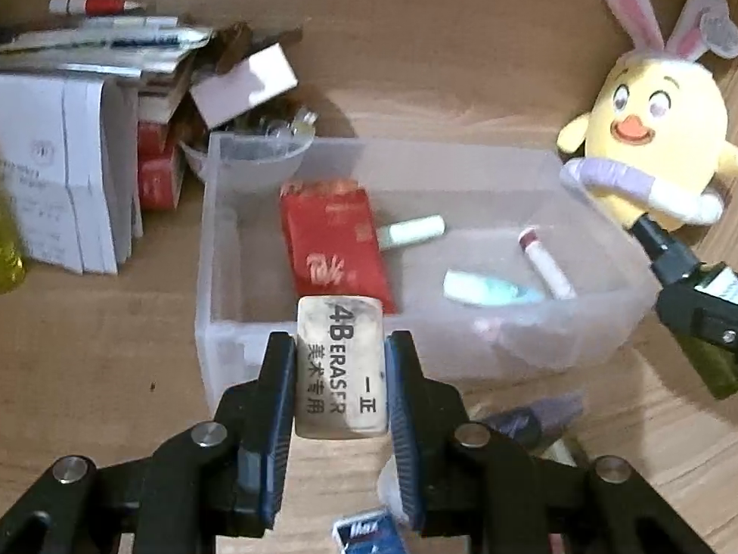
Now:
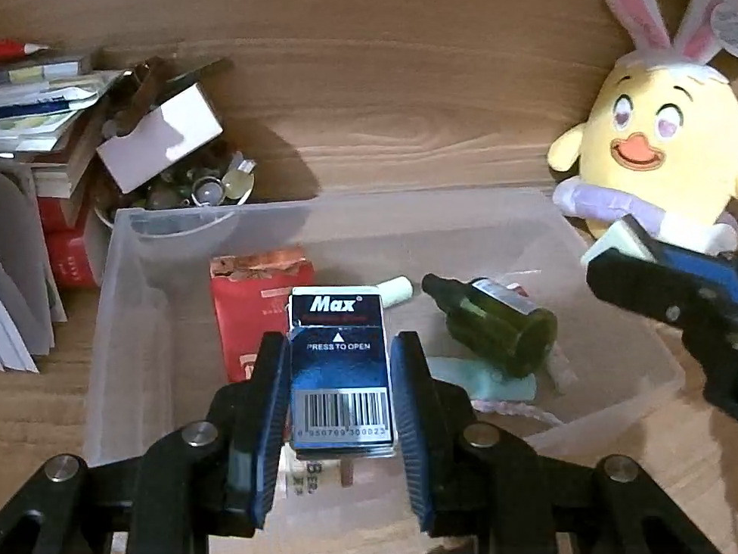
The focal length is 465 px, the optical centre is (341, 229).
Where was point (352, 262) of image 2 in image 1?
[396, 200]
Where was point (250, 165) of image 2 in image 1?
[313, 117]
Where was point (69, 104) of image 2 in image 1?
[180, 44]
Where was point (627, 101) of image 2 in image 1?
[625, 89]
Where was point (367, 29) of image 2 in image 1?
[413, 17]
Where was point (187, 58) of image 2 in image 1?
[263, 27]
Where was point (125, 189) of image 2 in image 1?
[211, 125]
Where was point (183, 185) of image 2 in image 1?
[257, 129]
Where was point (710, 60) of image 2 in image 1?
[698, 59]
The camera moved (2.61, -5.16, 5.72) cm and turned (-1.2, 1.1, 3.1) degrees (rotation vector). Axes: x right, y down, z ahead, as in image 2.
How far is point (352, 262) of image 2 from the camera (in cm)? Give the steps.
In image 1: (396, 200)
Lens distortion: small
With the camera's turn undone = (396, 200) rotated by (1.2, -1.1, -3.1) degrees = (385, 188)
Disparity in y = 188 − 262 = -74 px
Pixels from centre = 188 − 229 = -41 px
Depth = (focal length × move down − pixels from centre × move ahead) / disparity = (465 × (-5.16) − (-41) × 5.72) / (-74) = (-2399.4 − (-234.52)) / (-74) = -2164.88 / (-74) = 29.3 cm
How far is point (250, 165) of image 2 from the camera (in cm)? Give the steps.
In image 1: (313, 117)
Lens distortion: small
With the camera's turn undone = (313, 117) rotated by (1.2, -1.1, -3.1) degrees = (298, 108)
Disparity in y = 108 − 165 = -57 px
Pixels from centre = 108 − 229 = -121 px
Depth = (focal length × move down − pixels from centre × move ahead) / disparity = (465 × (-5.16) − (-121) × 5.72) / (-57) = (-2399.4 − (-692.12)) / (-57) = -1707.28 / (-57) = 30.0 cm
